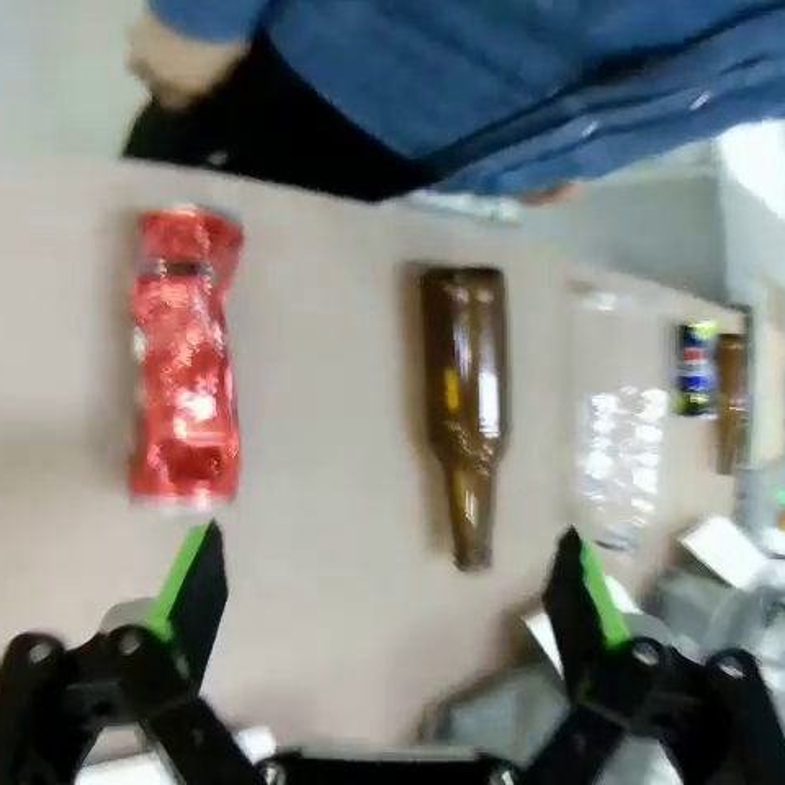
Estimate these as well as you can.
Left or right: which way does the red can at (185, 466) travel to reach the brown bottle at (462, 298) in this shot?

right

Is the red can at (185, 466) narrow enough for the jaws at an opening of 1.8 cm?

no

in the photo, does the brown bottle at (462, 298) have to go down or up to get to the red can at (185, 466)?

down

